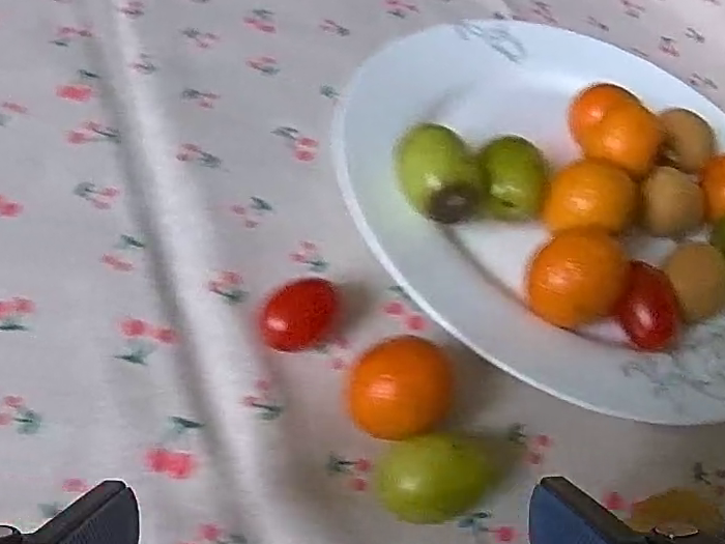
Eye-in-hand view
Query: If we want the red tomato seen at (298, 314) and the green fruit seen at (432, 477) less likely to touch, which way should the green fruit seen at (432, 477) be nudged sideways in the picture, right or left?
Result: right
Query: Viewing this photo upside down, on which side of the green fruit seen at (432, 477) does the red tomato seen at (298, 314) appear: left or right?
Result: right
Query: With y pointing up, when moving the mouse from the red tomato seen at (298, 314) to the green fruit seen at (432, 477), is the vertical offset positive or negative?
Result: negative
